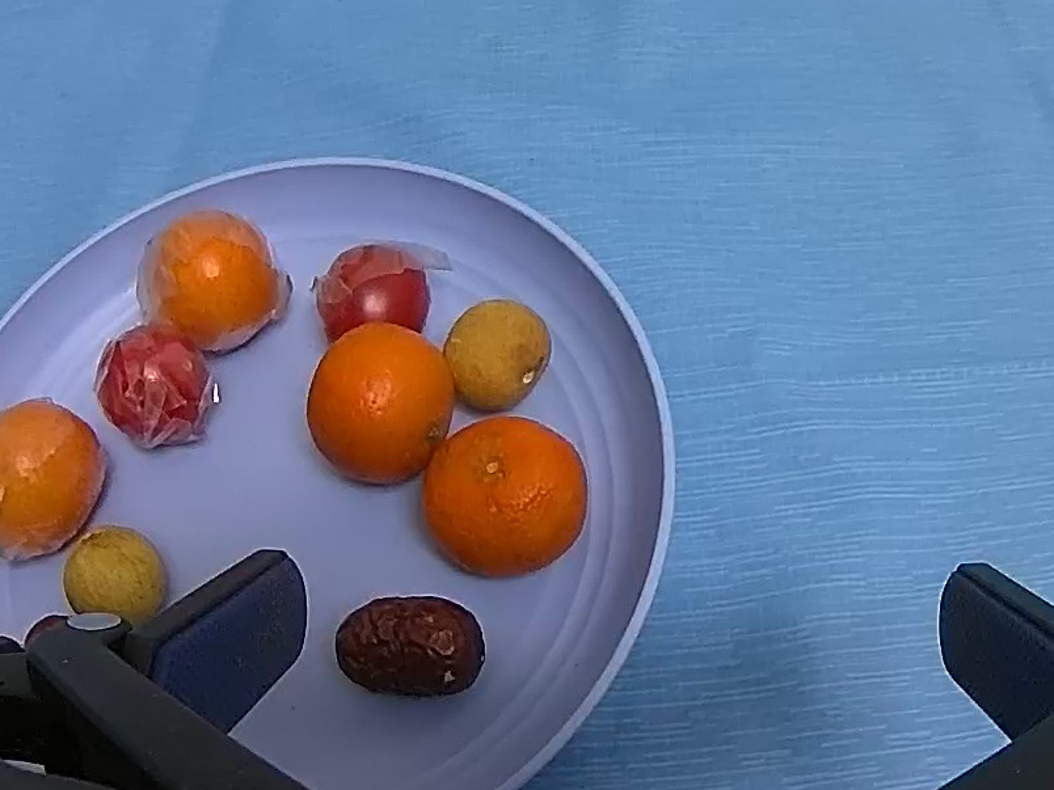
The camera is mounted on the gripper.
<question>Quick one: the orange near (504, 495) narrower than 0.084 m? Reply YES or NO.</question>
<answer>YES.</answer>
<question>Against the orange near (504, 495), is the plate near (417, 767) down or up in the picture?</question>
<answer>down</answer>
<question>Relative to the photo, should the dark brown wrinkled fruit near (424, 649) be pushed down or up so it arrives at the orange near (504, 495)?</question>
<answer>up</answer>
